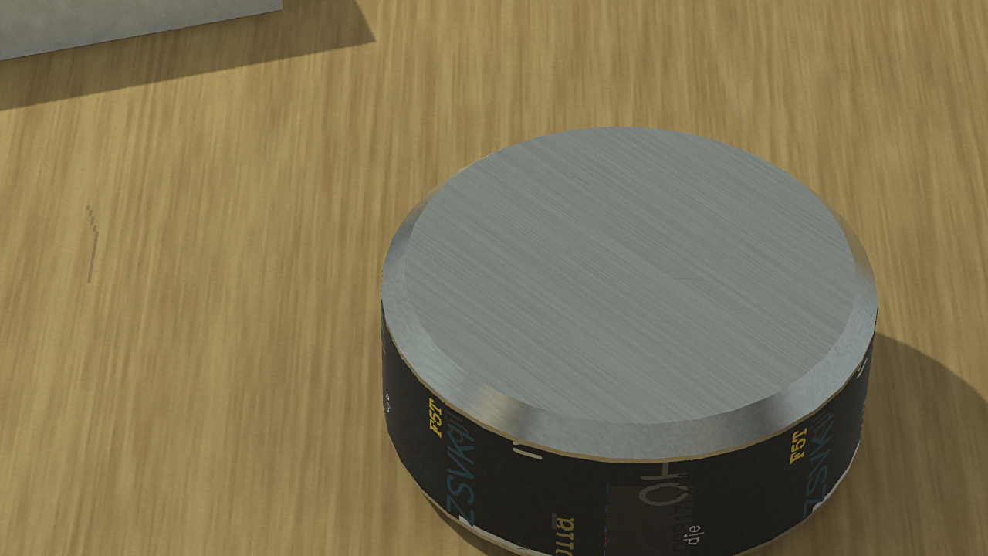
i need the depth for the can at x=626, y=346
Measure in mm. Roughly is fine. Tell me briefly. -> The can at x=626, y=346 sits about 480 mm away.
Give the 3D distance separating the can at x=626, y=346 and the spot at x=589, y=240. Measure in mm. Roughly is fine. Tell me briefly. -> About 27 mm apart.
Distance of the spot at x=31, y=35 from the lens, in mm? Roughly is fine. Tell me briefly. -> Roughly 592 mm from the viewpoint.
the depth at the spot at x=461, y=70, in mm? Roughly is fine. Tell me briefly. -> Roughly 594 mm.
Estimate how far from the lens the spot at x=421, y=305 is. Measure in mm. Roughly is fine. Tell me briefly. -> The camera is 487 mm from the spot at x=421, y=305.
